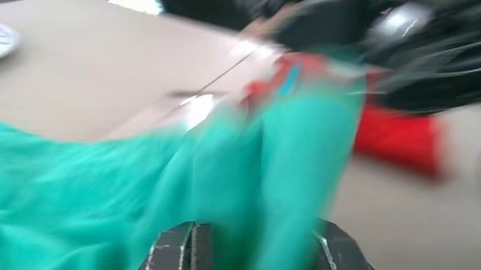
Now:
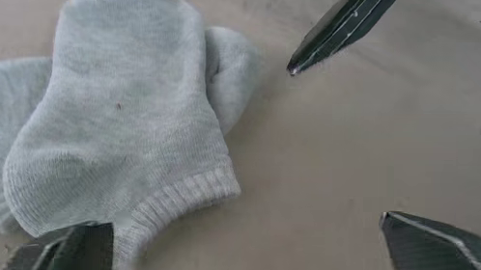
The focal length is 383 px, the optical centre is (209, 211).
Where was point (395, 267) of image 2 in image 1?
on the gripper
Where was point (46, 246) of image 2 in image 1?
on the gripper
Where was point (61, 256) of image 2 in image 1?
on the gripper
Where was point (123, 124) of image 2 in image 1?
out of view
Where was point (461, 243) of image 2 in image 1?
on the gripper
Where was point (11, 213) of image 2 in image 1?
out of view
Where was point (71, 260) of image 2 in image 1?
on the gripper
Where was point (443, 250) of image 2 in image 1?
on the gripper
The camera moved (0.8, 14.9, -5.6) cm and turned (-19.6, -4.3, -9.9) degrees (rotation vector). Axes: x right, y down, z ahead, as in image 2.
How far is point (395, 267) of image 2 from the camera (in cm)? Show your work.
In image 1: it moves with the camera, so can't triangulate
Depth by eye ~ 9.2 cm
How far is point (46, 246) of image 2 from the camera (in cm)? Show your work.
In image 1: it moves with the camera, so can't triangulate
Depth by eye ~ 7.2 cm
